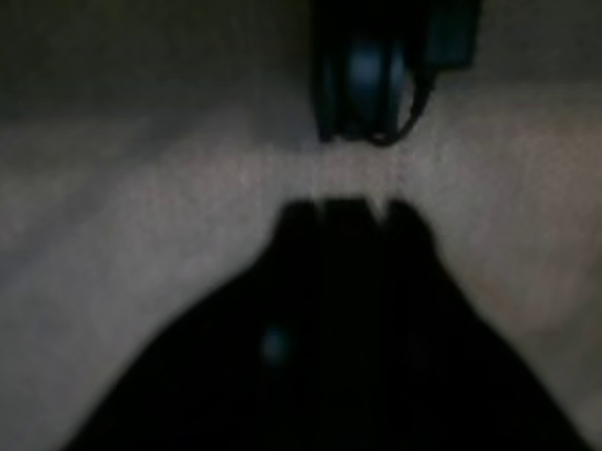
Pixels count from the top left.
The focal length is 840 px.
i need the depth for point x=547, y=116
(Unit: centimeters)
65.1 cm.
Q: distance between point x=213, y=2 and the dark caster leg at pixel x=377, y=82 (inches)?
4.8 in or so.
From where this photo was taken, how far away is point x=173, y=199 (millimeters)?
That's 665 mm.
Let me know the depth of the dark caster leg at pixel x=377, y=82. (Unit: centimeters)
About 59.0 cm from the camera.
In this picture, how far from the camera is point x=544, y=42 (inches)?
Looks like 24.1 in.
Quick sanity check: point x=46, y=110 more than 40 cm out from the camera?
Yes.
